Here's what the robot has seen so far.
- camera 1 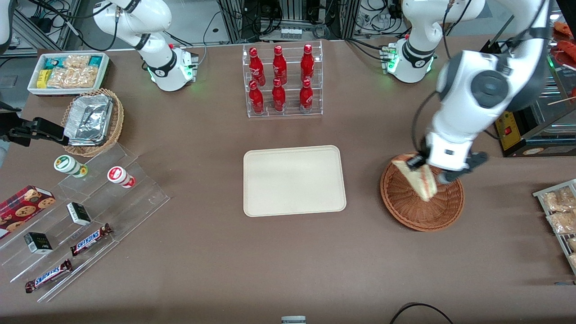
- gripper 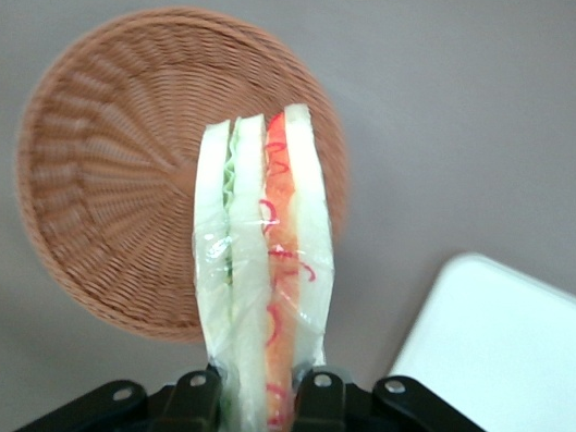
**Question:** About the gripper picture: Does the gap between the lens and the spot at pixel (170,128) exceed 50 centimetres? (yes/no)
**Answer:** no

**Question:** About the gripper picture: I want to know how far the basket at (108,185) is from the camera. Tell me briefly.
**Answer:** Roughly 41.6 centimetres.

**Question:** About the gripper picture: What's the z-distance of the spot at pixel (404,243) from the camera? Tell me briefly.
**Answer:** 42.8 centimetres, roughly.

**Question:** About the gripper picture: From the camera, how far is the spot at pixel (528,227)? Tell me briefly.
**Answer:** Somewhere near 42.3 centimetres.

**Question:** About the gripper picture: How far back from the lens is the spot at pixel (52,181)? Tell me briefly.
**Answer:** About 39.6 centimetres.

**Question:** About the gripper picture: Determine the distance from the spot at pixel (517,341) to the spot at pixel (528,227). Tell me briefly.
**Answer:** 12.0 centimetres or so.

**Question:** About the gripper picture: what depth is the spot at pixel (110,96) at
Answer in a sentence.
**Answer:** I'd say 40.4 centimetres.

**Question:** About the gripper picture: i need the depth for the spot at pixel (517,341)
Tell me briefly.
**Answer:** 43.8 centimetres, roughly.

